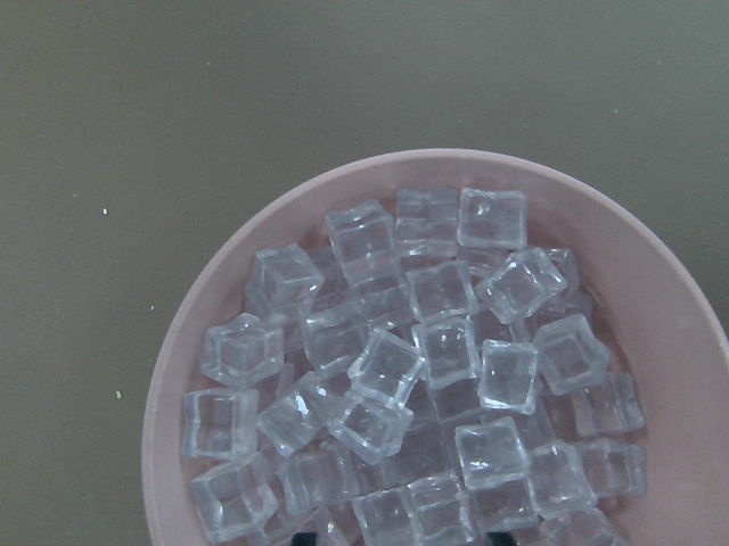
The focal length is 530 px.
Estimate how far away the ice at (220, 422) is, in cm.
18.7
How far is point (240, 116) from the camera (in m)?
0.30
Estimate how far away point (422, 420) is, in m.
0.22
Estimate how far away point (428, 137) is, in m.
0.29
